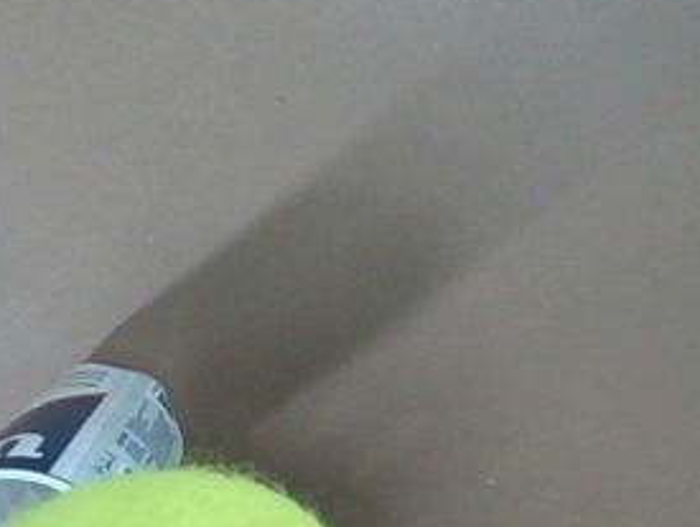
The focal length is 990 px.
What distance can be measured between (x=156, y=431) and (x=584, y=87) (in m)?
0.241

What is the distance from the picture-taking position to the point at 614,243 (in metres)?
0.462

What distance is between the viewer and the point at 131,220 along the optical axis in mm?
456

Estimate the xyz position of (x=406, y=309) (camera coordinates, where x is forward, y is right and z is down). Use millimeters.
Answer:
(467, 25, 22)

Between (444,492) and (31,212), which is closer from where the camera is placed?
(31,212)

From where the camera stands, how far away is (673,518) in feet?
1.610

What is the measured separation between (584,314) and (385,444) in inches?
4.38

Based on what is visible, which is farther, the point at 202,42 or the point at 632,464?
the point at 632,464

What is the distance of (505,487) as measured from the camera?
19.12 inches

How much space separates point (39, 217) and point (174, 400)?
0.358ft

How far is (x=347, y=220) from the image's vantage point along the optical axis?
45.8 centimetres

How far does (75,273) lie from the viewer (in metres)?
0.460

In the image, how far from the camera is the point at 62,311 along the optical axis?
463 millimetres

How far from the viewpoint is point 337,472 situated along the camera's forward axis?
0.482 metres

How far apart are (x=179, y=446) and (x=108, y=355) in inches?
2.22

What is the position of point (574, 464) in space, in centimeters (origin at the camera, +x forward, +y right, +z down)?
(48.4, 10.7, 9.8)

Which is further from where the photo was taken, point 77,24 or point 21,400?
point 21,400

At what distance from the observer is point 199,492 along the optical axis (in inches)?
5.11

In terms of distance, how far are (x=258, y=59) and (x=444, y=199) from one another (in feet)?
0.342

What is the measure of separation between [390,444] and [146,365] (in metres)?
0.125

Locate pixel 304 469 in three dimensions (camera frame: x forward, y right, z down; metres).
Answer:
(0.481, -0.023, 0.102)
